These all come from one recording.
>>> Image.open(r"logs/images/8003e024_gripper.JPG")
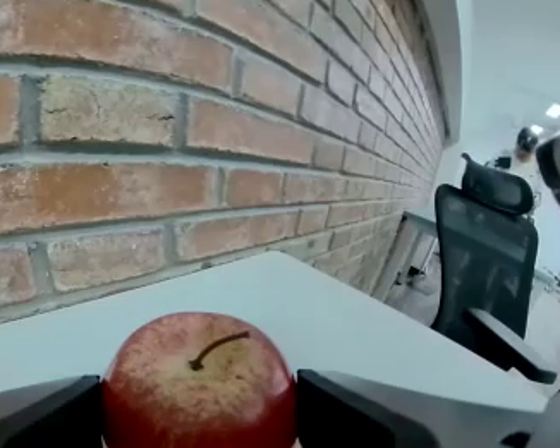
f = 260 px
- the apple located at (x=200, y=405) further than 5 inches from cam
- No.
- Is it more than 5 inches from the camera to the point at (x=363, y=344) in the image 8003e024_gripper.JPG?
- Yes.
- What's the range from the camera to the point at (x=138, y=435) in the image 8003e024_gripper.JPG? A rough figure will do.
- About 2 inches.
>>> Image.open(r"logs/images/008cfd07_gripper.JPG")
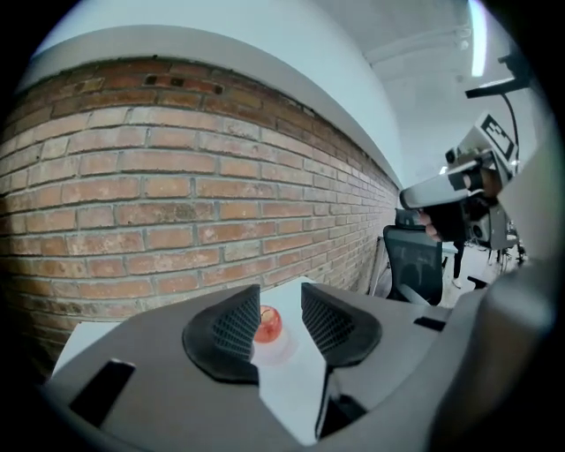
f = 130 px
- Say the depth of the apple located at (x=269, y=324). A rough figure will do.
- About 9 inches.
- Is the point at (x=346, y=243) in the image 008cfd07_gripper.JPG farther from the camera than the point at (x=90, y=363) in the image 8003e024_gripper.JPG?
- Yes.
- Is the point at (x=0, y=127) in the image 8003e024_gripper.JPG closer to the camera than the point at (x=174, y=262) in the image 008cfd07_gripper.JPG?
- Yes.
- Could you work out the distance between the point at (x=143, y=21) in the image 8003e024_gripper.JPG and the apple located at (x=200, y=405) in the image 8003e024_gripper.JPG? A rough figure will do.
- About 9 inches.
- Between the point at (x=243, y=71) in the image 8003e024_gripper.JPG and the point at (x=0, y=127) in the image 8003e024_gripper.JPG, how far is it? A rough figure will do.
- About 9 inches.
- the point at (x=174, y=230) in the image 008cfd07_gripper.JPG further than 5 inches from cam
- Yes.
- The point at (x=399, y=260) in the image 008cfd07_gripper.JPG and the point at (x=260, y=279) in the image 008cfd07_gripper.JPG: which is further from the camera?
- The point at (x=399, y=260) in the image 008cfd07_gripper.JPG.
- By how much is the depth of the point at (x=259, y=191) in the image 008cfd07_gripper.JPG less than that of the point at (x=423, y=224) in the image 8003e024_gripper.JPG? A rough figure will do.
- 37 inches.
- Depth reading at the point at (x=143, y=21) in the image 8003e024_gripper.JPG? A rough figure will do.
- About 6 inches.
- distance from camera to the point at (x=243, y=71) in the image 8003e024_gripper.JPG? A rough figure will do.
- About 10 inches.
